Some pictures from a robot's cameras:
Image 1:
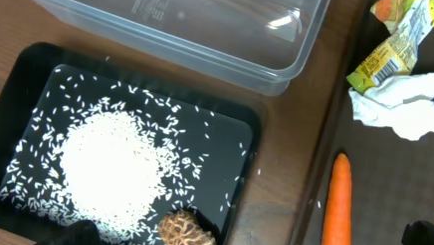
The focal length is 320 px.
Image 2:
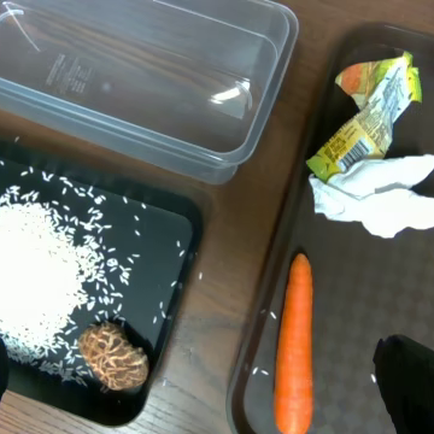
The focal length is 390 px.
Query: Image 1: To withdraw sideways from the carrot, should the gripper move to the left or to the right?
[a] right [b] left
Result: b
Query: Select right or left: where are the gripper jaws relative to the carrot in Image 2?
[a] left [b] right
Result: a
